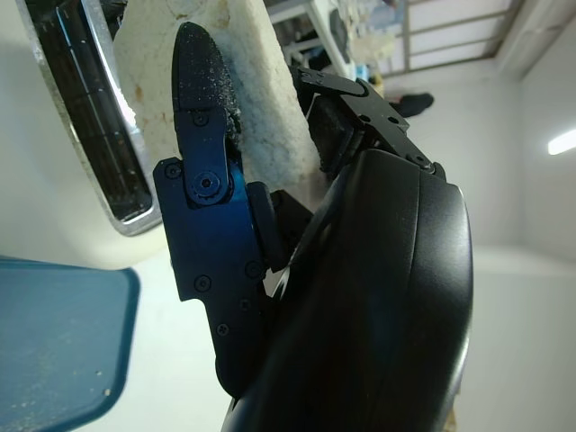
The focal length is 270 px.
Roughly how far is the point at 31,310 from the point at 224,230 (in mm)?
307

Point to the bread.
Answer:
[262,98]

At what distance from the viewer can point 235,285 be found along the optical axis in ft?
0.222

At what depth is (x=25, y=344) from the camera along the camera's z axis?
0.821 feet

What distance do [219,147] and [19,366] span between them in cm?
33.0

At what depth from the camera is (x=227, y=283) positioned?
0.068m

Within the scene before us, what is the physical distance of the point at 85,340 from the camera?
1.004 ft

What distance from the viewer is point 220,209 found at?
6.9 cm

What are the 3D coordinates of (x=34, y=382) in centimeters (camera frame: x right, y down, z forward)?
(-23.9, 16.8, 25.5)

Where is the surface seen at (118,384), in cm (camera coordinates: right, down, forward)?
(-20.4, 22.1, 34.1)

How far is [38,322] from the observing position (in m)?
0.262

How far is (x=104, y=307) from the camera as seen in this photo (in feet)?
1.083

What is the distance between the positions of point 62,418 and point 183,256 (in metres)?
0.358

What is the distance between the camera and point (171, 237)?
0.224 feet
